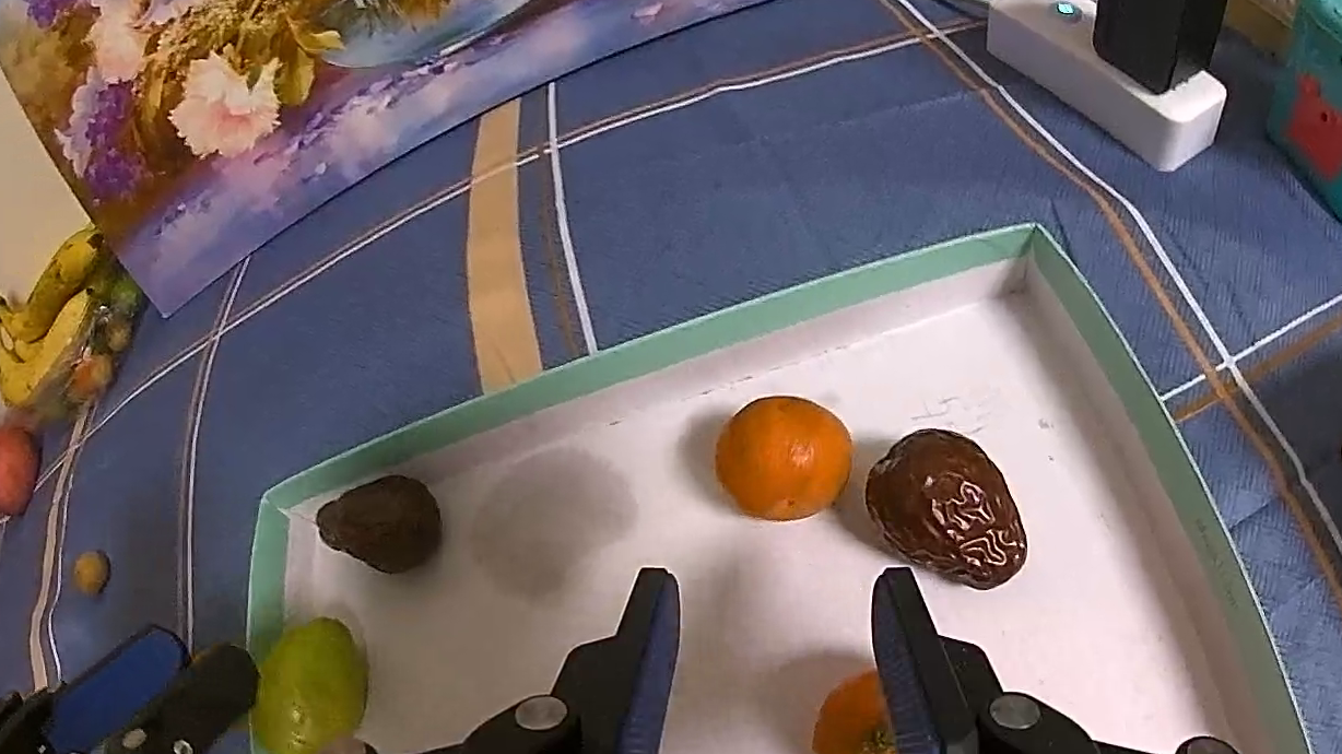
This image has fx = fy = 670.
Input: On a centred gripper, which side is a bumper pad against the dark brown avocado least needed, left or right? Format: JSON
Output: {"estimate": "right"}
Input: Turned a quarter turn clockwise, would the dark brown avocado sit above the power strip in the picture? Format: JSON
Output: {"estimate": "yes"}
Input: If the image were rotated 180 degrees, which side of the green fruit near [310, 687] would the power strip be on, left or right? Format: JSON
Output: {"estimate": "left"}
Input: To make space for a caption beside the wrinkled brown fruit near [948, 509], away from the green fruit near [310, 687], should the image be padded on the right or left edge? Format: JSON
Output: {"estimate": "right"}
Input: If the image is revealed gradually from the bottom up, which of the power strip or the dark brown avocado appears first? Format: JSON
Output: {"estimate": "the dark brown avocado"}
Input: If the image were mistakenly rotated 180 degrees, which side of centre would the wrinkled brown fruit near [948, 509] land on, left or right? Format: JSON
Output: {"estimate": "left"}
